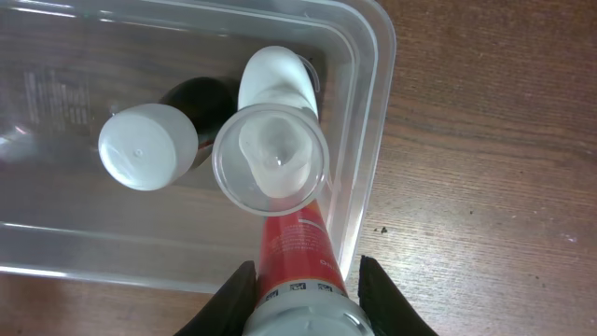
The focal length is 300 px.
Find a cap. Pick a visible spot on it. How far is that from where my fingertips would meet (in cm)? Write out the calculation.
Where the fingertips would meet: at (295, 278), depth ≈ 9.5 cm
Cap: at (147, 144), depth ≈ 10.3 cm
Ahead = object depth - fingertip depth = 10.3 - 9.5 = 0.8 cm
Right of the fingertips ≈ -5.0 cm
Down from the fingertips ≈ -4.3 cm
Distance = sqrt(ahead^2 + right^2 + down^2) = sqrt(0.8^2 + (-5.0)^2 + (-4.3)^2) = 6.6 cm
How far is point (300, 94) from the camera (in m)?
0.114
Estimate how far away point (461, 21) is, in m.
0.200
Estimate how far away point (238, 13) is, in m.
0.198
